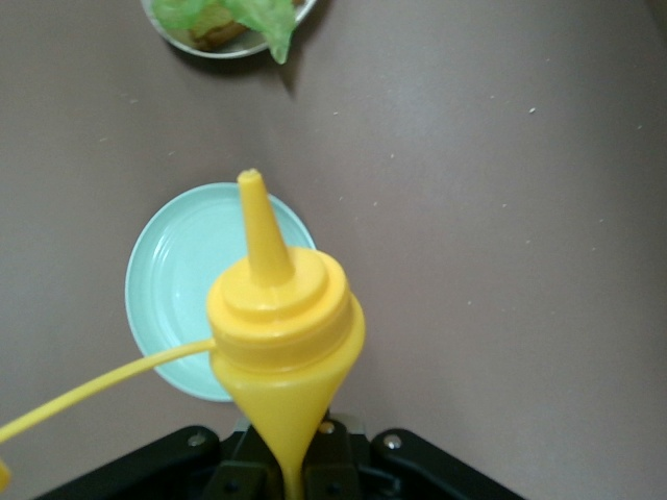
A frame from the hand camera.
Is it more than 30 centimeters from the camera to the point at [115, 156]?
Yep
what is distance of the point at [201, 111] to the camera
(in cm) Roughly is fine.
~41 centimeters
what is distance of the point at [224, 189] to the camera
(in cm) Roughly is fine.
~37 centimeters
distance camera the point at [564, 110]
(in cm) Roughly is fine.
~34 centimeters
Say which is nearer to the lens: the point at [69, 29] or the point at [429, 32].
The point at [429, 32]
